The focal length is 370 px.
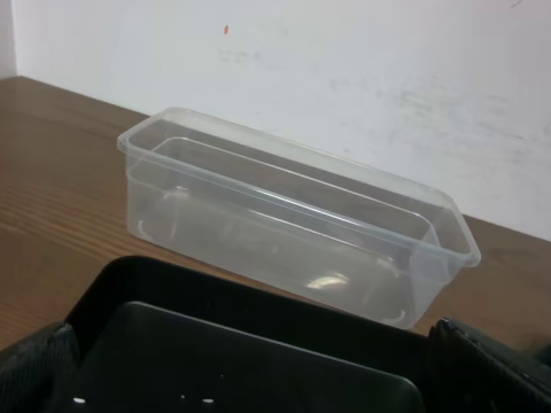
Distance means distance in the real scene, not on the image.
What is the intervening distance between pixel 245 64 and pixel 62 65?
317 millimetres

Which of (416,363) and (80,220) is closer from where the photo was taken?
(416,363)

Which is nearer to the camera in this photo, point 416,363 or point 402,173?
point 416,363

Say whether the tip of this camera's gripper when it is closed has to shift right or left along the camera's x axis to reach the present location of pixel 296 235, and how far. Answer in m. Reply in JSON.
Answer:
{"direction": "right", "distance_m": 0.024}

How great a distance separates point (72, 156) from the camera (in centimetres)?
45.4

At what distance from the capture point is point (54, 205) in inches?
14.43

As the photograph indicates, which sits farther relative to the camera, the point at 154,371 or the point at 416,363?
the point at 416,363

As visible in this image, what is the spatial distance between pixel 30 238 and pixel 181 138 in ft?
0.612

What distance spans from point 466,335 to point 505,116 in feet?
1.845

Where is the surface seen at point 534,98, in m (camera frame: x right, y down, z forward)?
(0.355, -0.149, 0.529)

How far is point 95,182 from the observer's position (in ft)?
1.374

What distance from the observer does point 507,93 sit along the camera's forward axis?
0.530m

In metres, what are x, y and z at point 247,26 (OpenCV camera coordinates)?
(-0.041, -0.260, 0.536)

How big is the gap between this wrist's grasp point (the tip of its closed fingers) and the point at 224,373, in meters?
0.191

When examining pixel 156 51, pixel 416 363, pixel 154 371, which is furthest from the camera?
pixel 156 51

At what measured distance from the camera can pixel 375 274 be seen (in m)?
0.322

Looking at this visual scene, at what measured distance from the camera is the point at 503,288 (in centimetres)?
46.5

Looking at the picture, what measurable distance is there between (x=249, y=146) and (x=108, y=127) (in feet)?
0.852

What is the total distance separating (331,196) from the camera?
0.424m

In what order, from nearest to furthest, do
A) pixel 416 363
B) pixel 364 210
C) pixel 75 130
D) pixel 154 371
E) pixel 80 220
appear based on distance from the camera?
pixel 154 371
pixel 416 363
pixel 80 220
pixel 364 210
pixel 75 130

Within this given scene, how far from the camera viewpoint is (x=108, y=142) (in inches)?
20.07

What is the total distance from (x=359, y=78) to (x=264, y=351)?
0.416 meters

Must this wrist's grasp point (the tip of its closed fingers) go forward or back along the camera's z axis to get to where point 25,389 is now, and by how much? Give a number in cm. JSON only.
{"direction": "back", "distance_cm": 2.2}

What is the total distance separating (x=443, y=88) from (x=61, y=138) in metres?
0.533

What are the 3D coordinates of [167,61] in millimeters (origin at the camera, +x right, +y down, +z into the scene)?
(-171, -228, 576)

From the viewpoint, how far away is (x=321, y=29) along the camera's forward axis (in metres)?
0.524

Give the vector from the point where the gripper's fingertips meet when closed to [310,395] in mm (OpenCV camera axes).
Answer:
(31, 101, 172)
